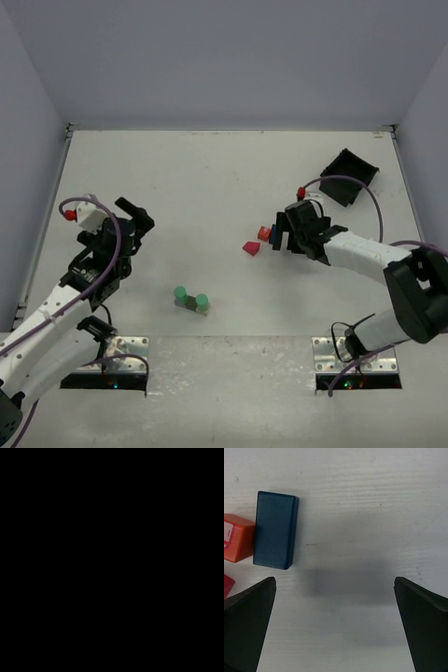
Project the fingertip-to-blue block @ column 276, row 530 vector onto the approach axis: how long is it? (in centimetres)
3.1
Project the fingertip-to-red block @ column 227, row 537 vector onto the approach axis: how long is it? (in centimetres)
1.8
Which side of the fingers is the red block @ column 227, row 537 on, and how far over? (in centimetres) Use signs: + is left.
+7.9
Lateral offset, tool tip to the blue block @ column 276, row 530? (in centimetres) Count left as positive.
+4.7
